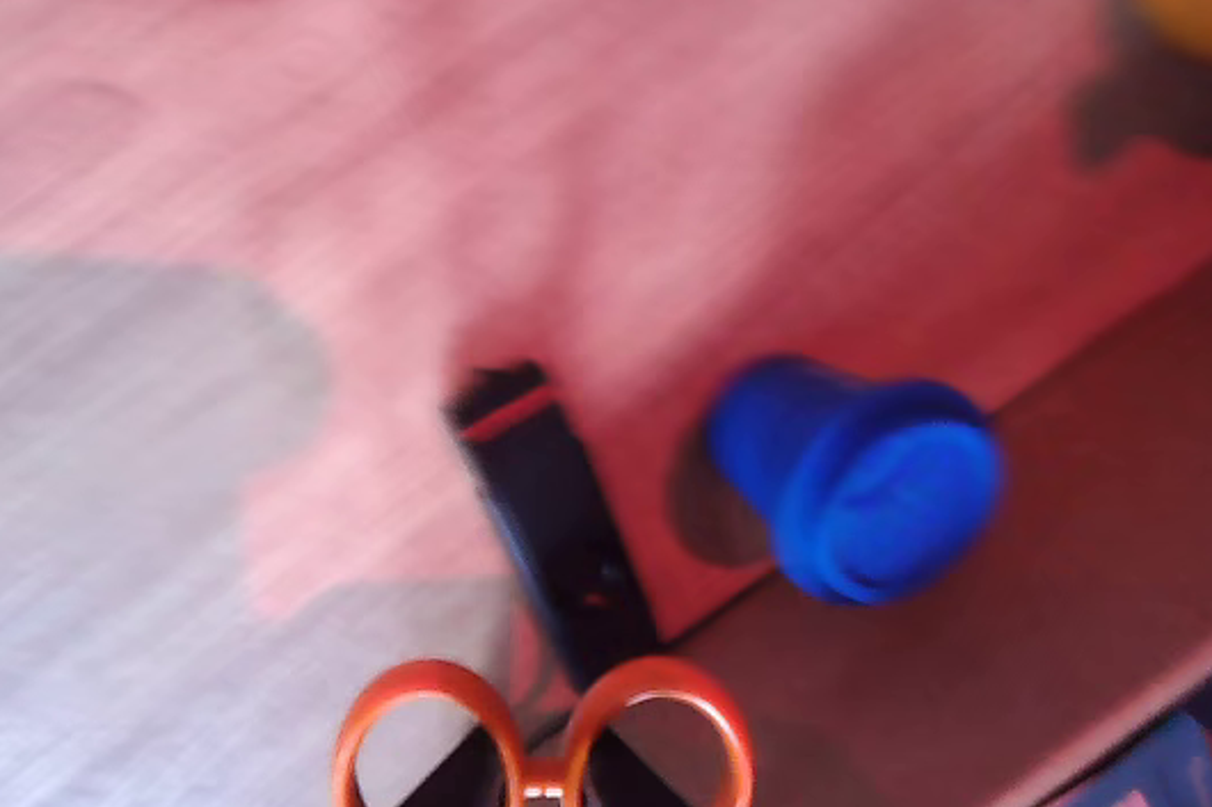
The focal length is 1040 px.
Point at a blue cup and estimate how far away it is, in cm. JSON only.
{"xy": [872, 481], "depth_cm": 15.5}
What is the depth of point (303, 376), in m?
0.162
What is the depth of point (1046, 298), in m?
0.205
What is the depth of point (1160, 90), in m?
0.192
